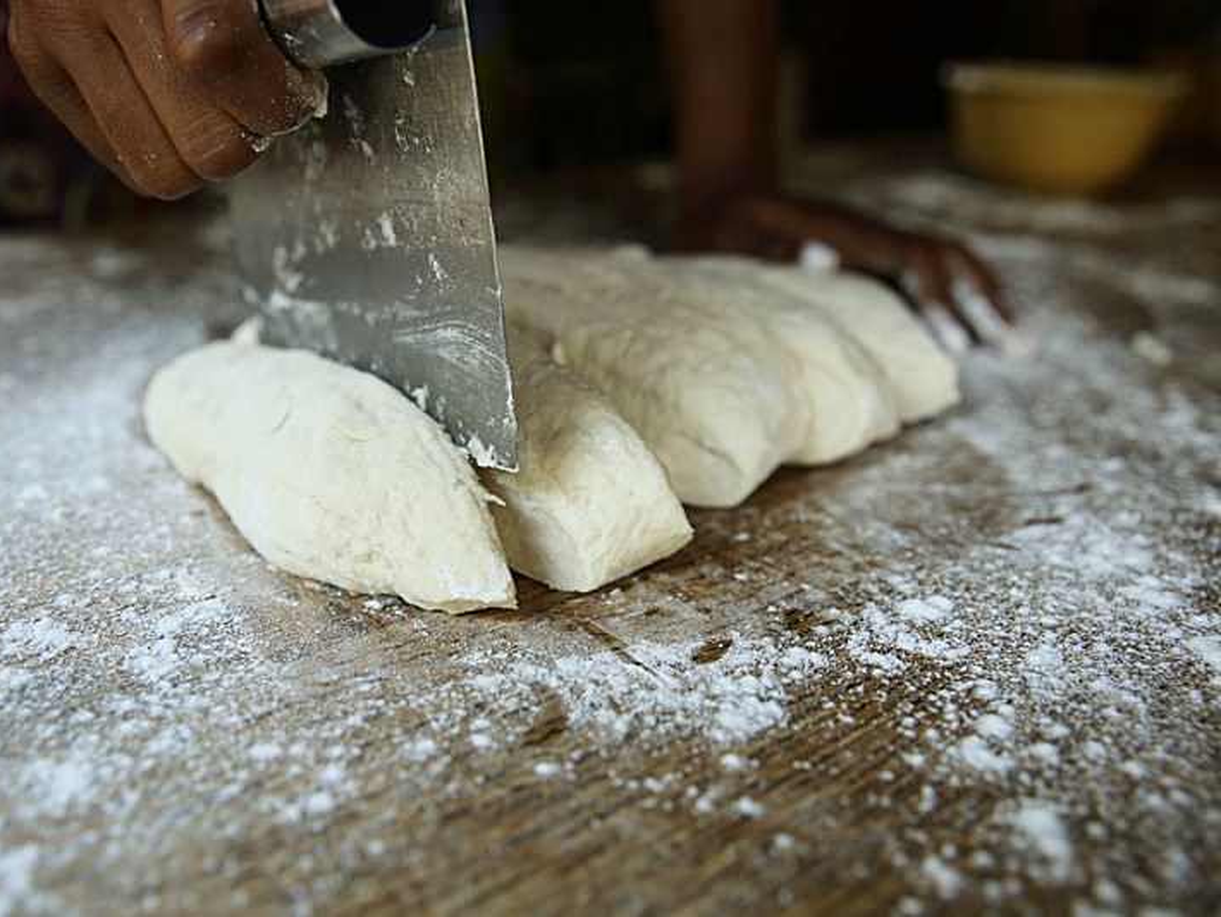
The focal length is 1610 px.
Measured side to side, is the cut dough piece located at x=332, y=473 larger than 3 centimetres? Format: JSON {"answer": true}
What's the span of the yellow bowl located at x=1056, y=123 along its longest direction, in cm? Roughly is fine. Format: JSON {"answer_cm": 15}
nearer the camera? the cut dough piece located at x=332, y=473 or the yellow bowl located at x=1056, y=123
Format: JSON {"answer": "cut dough piece"}
